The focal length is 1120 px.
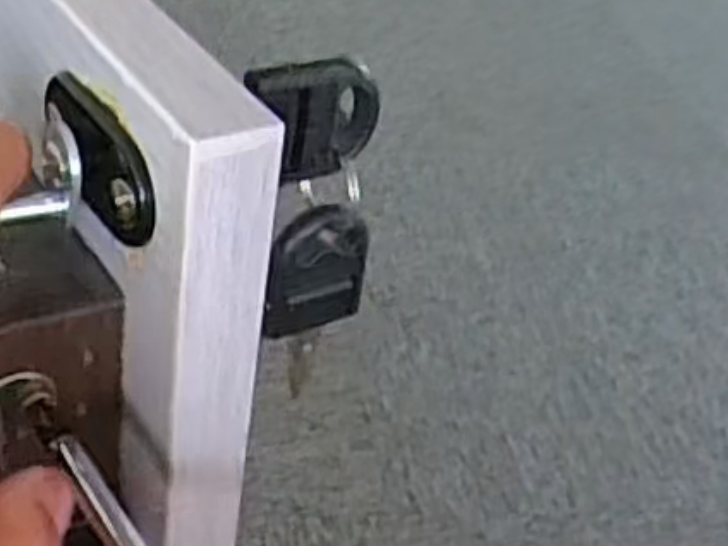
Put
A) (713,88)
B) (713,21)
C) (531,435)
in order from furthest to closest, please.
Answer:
1. (713,21)
2. (713,88)
3. (531,435)

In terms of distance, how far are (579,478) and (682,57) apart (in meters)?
0.920

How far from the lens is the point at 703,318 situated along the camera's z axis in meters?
1.084

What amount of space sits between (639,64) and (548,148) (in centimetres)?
34.4

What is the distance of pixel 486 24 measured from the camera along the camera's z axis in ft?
5.346

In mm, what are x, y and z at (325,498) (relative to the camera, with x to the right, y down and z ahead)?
(-29, 168, 827)

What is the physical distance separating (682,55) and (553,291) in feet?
2.278

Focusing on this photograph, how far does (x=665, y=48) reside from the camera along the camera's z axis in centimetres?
166.4

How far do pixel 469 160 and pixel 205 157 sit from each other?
1.128 meters

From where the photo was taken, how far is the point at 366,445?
0.878 m

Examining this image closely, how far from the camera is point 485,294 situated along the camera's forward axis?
3.496ft

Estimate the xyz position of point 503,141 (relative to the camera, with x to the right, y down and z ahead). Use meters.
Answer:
(0.159, -0.151, 1.326)

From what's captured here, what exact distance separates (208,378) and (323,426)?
27.63 inches

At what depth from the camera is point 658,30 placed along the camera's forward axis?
1.718m

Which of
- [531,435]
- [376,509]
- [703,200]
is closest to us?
[376,509]

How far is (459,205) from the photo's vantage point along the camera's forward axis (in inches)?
46.94

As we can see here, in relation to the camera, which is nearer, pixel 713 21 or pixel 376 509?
pixel 376 509

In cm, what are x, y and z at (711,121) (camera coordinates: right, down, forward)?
(42.0, -18.4, 143.1)

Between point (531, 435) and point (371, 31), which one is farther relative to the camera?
point (371, 31)

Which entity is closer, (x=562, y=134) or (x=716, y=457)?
(x=716, y=457)

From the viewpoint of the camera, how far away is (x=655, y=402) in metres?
0.972

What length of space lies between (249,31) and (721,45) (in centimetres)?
68.3

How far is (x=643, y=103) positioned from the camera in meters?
1.462
